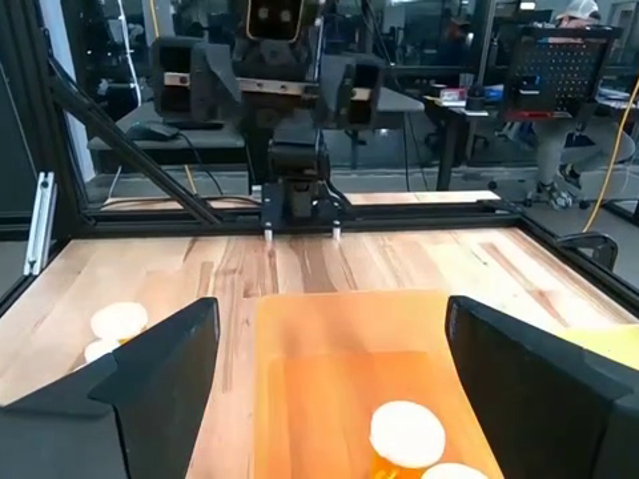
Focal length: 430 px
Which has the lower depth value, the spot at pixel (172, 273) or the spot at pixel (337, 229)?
the spot at pixel (172, 273)
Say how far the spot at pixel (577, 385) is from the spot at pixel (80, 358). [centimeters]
44.9 centimetres
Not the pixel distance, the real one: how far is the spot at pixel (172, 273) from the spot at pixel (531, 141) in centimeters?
322.0 centimetres
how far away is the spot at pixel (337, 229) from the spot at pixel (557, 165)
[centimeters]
281.1 centimetres
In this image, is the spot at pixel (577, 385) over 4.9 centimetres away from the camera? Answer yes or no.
yes
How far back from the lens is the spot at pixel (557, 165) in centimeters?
296.4 centimetres
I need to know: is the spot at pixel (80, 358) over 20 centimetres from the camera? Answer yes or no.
yes
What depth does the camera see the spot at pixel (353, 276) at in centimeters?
57.5 centimetres
